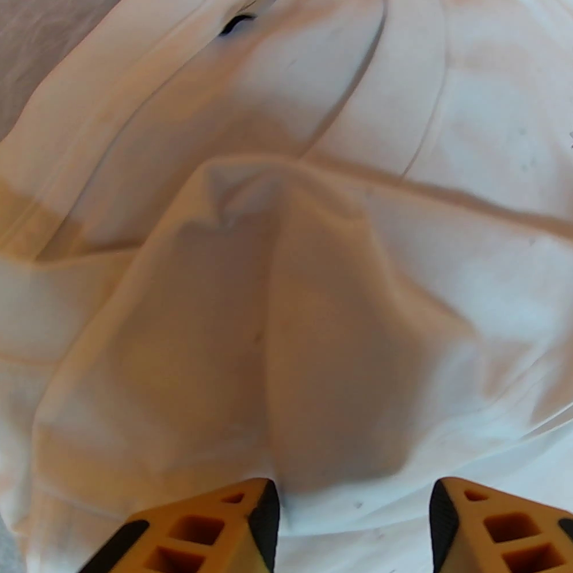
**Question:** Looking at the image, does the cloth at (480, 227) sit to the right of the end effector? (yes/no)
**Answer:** yes

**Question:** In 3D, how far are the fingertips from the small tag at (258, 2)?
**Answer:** 5.2 inches

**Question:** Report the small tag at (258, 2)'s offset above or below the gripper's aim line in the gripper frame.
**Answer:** up: 4.7 inches

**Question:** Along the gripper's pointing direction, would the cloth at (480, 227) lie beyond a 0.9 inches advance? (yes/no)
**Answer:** yes

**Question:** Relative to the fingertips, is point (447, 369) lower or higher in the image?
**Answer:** higher

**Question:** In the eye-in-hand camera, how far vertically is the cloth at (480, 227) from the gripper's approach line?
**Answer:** up: 1.9 inches

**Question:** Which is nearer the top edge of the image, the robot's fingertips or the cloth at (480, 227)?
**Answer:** the cloth at (480, 227)

